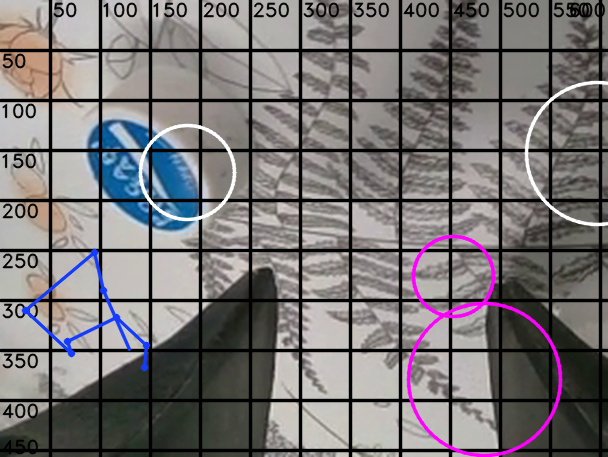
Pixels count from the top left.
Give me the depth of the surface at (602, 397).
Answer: Approximately 8.9 cm
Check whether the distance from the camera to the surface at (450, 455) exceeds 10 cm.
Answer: Yes
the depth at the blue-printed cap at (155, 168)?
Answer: Approximately 15.3 cm
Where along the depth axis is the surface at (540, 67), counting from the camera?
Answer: Approximately 12.0 cm
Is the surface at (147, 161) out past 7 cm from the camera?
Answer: Yes
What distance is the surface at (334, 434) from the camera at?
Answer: Approximately 20.7 cm
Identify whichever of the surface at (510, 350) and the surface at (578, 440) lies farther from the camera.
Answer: The surface at (510, 350)
